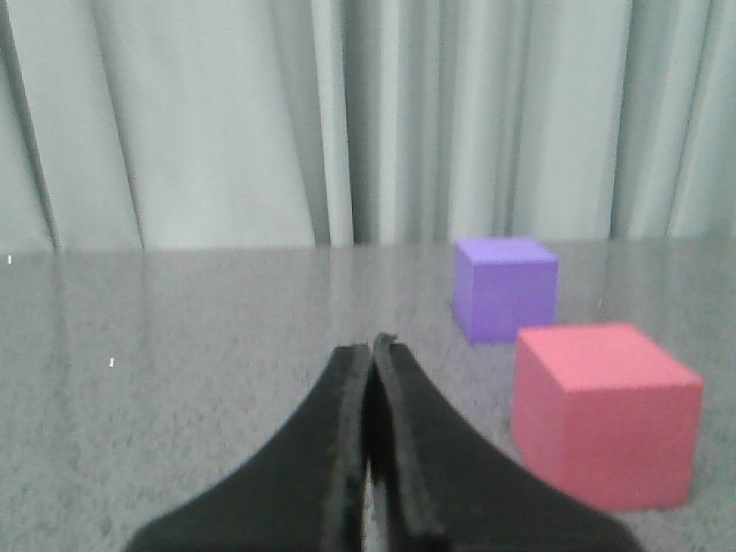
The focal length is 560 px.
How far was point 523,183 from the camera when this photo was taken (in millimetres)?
687

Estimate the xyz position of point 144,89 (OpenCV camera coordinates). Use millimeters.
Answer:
(-242, -173, 611)

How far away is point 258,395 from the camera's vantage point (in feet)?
1.111

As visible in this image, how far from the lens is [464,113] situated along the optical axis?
2.101 ft

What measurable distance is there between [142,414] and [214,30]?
42.6cm

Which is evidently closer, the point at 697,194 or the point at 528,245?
the point at 528,245

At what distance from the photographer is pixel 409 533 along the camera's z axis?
6.2cm

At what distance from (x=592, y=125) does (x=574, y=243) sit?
135 millimetres

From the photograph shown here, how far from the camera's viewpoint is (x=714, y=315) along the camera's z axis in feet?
1.478

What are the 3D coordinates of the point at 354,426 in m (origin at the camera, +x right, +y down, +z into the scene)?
(-0.002, 0.027, 0.086)

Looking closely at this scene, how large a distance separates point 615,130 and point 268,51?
0.396 m

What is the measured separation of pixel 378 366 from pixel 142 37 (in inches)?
23.51

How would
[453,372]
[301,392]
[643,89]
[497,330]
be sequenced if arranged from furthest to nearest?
[643,89] > [497,330] > [453,372] > [301,392]

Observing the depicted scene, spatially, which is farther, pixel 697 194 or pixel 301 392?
pixel 697 194

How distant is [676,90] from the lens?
630 millimetres

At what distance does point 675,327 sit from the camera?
0.430m

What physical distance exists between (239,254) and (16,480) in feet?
1.240

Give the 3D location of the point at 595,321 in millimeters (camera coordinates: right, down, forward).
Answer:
(176, 55, 442)

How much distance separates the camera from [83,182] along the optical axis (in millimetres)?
620

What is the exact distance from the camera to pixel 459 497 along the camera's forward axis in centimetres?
6.5

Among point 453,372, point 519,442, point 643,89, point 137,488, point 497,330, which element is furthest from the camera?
point 643,89

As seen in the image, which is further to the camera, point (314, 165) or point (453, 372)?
point (314, 165)

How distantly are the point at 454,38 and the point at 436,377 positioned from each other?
16.56 inches
